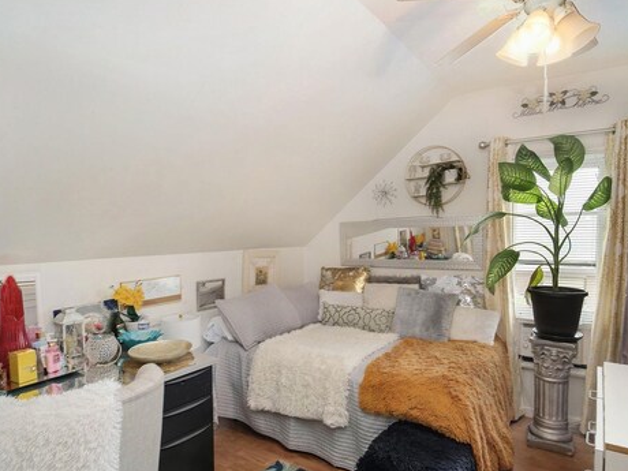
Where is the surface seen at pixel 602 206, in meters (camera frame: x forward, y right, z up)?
(2.87, 2.07, 0.20)

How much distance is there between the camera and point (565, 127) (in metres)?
3.06

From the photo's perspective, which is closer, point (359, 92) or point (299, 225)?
point (359, 92)

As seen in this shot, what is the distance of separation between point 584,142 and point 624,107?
0.31 meters

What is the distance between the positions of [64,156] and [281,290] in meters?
2.06

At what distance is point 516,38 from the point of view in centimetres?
159

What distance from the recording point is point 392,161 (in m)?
3.81

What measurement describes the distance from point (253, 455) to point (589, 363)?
96.0 inches

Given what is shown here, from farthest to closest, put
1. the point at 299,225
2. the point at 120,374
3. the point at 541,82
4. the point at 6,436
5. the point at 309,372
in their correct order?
the point at 299,225 > the point at 541,82 > the point at 309,372 > the point at 120,374 > the point at 6,436

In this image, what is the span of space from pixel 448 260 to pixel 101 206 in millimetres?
2635

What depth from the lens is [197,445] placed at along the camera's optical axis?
85.9 inches

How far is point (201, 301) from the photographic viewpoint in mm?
3213

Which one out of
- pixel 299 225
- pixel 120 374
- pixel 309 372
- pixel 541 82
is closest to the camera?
pixel 120 374

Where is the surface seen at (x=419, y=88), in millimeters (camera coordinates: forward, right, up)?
(2993, 778, 1073)

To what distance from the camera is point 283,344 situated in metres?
2.78

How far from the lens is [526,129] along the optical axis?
321 cm

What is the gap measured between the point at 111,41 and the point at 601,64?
10.1 feet

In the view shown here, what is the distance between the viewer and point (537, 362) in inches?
106

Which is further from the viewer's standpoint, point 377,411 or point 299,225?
point 299,225

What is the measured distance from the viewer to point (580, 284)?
2998mm

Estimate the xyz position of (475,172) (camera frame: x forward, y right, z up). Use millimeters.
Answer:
(3404, 1368, 524)

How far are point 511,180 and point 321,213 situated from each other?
5.58ft

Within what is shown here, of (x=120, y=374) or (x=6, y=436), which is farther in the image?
(x=120, y=374)
